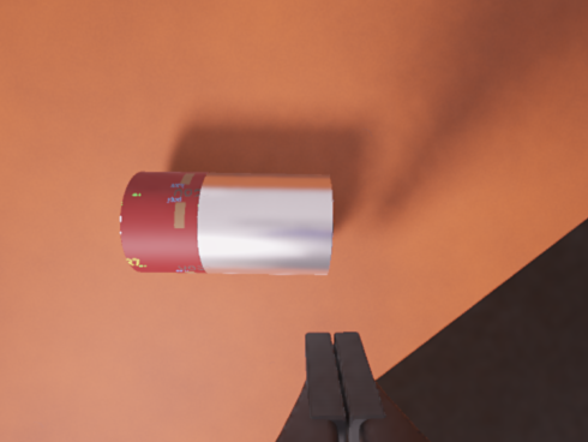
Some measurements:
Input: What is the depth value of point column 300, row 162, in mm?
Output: Roughly 131mm.
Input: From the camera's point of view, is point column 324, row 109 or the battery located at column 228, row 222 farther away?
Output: Point column 324, row 109 sits farther back.
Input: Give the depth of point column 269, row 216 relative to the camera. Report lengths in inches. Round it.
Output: Roughly 4in.
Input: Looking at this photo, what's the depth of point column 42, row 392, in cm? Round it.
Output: Approximately 15cm.
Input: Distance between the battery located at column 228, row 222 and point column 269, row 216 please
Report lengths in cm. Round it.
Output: I'd say 1cm.
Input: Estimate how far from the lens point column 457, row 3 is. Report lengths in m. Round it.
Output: Its depth is about 0.12m.
